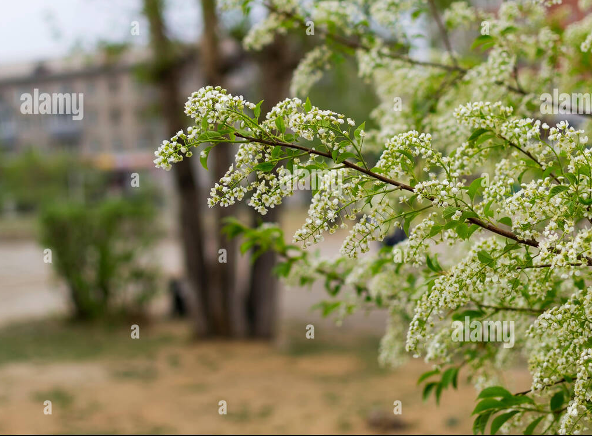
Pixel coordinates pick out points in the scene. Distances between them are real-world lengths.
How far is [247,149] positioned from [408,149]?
54 centimetres

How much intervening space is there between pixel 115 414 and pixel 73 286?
5.79 meters

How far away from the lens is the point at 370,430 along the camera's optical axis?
25.4ft

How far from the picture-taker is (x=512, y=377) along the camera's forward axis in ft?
13.3

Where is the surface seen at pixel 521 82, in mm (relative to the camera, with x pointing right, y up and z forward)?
(1453, 874, 4406)

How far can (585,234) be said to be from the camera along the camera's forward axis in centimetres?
207

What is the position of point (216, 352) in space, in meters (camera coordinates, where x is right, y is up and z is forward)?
(-1.34, -2.27, 11.78)

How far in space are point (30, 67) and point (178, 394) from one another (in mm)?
52754

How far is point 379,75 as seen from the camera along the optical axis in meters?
4.57

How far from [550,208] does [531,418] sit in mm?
1305

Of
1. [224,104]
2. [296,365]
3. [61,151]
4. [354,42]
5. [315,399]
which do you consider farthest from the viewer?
[61,151]

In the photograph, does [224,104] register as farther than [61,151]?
No

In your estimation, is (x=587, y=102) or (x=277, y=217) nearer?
(x=587, y=102)

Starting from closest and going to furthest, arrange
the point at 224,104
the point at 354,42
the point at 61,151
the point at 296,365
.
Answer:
the point at 224,104 → the point at 354,42 → the point at 296,365 → the point at 61,151

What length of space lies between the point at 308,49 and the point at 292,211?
117 ft

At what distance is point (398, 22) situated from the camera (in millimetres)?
3747

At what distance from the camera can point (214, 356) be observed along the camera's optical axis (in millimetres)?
11512

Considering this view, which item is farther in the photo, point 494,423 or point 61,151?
point 61,151

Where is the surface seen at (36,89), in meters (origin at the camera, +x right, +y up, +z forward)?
(-3.62, 1.79, 9.69)

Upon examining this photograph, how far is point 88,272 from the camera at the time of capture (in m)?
13.5

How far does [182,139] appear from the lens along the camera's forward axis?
85.6 inches

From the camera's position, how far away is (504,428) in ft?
8.94

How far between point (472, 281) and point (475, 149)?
0.58 m
